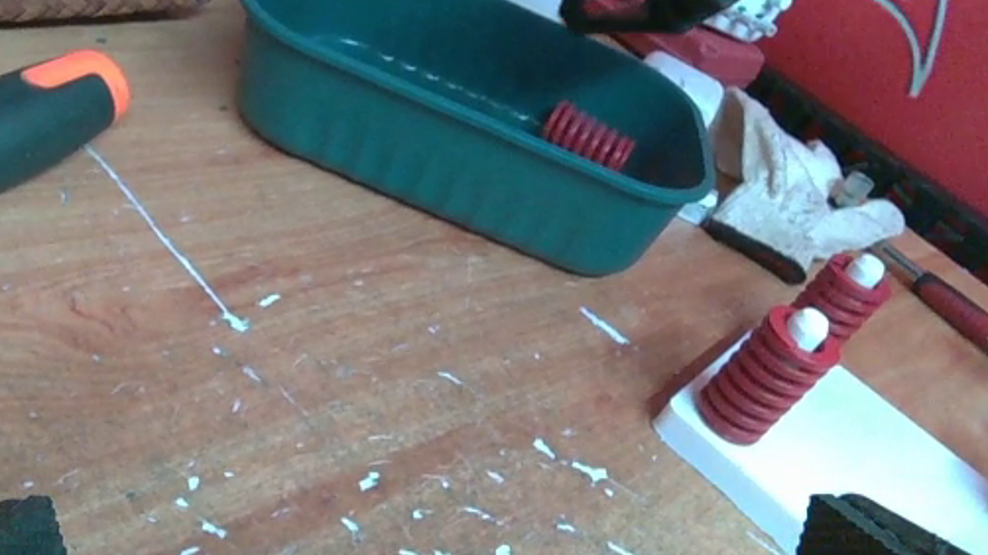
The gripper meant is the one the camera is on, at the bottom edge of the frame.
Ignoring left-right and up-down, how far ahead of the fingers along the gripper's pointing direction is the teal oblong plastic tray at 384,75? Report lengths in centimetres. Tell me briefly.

Approximately 26.1 cm.

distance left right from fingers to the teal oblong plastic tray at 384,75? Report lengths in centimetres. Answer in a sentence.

That's 2.0 cm left.

